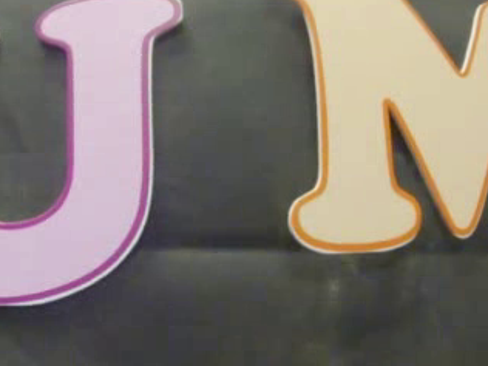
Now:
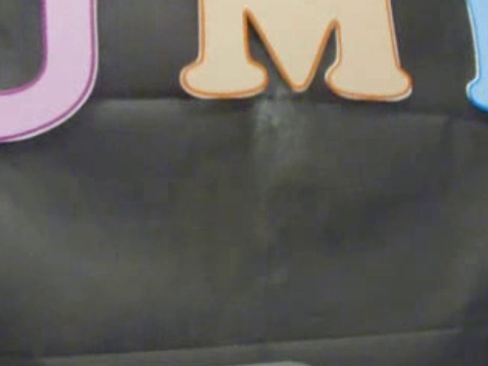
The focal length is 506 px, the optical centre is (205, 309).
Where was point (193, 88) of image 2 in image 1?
[309, 236]
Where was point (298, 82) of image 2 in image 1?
[462, 224]
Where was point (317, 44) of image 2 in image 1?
[485, 159]
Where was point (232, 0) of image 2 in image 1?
[365, 83]
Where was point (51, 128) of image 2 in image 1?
[80, 290]
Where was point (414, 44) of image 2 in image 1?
out of view
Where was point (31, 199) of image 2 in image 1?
out of view
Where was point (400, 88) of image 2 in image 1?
out of view
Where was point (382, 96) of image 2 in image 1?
out of view
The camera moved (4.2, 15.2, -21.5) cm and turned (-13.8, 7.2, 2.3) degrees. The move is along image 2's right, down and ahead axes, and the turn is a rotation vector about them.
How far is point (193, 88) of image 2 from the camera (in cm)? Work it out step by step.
In image 1: (309, 236)
Lens distortion: too large to triangulate
Estimated depth: about 56.9 cm
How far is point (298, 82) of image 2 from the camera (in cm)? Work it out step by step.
In image 1: (462, 224)
Lens distortion: too large to triangulate
Estimated depth: about 58.4 cm
